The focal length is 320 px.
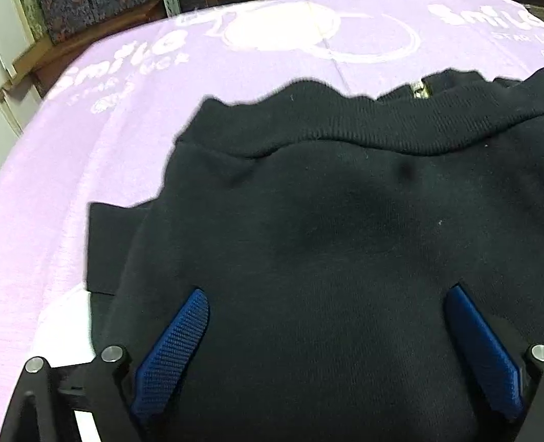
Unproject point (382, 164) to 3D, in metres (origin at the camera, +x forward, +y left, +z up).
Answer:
(0.123, -0.045, 0.023)

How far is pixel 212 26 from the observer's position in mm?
391

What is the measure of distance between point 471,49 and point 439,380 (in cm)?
37.6

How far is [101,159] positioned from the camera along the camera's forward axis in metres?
0.253

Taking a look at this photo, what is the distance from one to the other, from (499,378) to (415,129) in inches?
4.31

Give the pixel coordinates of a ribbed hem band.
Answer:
(383,129)

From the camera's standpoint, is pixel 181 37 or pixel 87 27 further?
pixel 87 27

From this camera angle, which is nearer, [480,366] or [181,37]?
[480,366]

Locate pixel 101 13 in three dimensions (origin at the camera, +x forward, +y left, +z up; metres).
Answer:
(0.908, 0.716, 0.776)

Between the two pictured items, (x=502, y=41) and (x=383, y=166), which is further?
(x=502, y=41)

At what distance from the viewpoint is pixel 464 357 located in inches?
3.52

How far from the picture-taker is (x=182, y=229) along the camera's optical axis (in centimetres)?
12.8

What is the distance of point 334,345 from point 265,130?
100mm

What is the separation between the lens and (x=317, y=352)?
10.1 cm

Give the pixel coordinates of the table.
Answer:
(45, 211)

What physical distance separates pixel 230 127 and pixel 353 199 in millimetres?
76

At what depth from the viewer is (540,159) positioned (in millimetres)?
100

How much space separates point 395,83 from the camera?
253mm

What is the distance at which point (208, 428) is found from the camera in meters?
0.089
